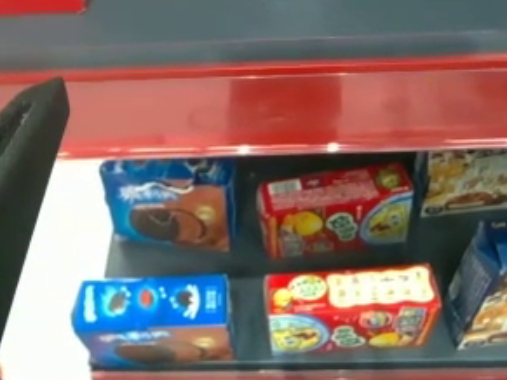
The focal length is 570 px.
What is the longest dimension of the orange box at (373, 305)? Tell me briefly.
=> The longest visible dimension of the orange box at (373, 305) is 14.5cm.
